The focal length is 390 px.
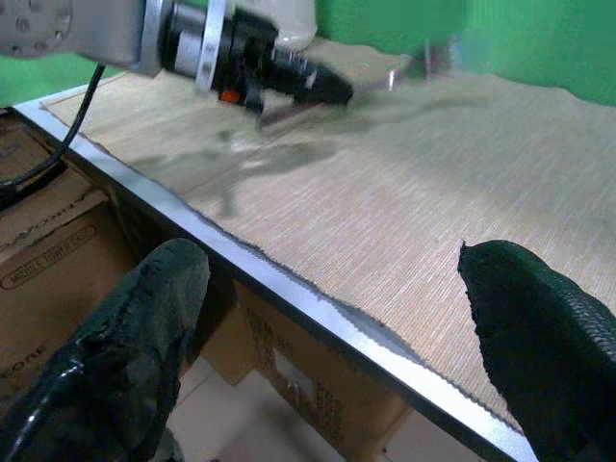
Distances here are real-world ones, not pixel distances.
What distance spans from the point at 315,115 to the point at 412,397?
9.99 inches

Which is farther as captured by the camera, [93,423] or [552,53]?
[552,53]

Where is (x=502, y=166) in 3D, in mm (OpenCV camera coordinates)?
(148, -47, 288)

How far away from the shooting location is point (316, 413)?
0.729 metres

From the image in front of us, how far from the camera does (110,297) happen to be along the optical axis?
68 mm

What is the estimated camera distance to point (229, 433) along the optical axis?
793 millimetres

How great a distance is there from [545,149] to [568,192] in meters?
0.055

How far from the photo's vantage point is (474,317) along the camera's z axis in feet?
0.315

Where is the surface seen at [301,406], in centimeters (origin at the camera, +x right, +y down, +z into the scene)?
(-0.4, 34.7, 76.7)

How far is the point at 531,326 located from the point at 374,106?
1.042 ft

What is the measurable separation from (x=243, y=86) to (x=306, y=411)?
68.4 centimetres

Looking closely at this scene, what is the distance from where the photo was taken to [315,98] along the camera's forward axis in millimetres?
284

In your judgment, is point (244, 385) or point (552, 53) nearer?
point (552, 53)

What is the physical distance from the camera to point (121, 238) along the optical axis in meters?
0.604

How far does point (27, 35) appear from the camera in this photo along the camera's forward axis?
197 millimetres

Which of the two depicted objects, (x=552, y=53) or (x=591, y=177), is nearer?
(x=591, y=177)

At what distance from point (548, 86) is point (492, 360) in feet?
1.260

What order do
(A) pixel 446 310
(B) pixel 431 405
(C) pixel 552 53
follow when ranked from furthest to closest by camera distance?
(C) pixel 552 53
(A) pixel 446 310
(B) pixel 431 405

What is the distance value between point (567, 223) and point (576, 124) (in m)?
0.136

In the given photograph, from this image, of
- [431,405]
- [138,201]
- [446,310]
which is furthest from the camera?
[138,201]

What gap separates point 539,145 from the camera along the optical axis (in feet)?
1.003

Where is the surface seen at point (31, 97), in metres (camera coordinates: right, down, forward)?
(-0.299, -0.146, 0.430)

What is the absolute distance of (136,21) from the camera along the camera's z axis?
0.730 ft
